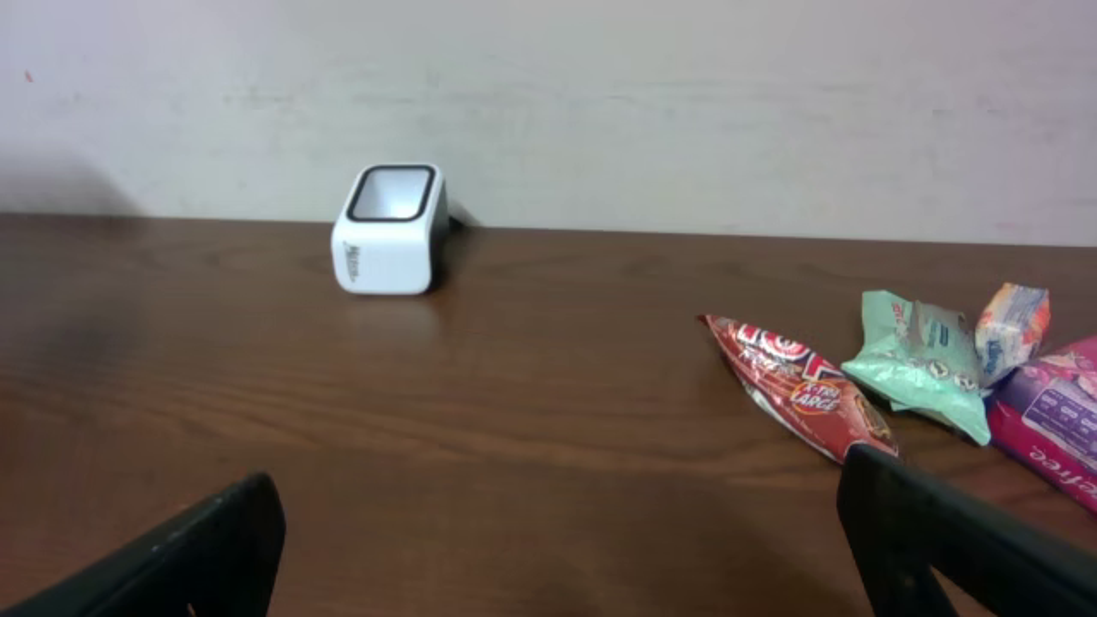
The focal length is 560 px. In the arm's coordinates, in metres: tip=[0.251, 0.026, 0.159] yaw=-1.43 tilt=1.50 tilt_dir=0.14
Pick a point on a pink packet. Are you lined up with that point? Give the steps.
Pink packet: at (1041, 408)
Spot straight below the gripper: below the picture
Gap right in the picture: about 0.266 m
Gap up in the picture: about 0.171 m
Picture right, in the arm's axes = (cos(yaw), sin(yaw)) = (cos(-1.43), sin(-1.43)) = (0.140, -0.990)
Picture up, in the arm's axes = (-sin(yaw), cos(yaw)) = (0.990, 0.140)
Move = gap right * picture right + gap up * picture up = 0.266 * (0.140, -0.990) + 0.171 * (0.990, 0.140) = (0.207, -0.239) m
New position = tip + move = (0.251, 0.026) + (0.207, -0.239) = (0.458, -0.213) m
Distance to move = sqrt(0.207^2 + (-0.239)^2) = 0.316 m
Lined up (within 0.02 m)? 0.316 >= 0.02, so no
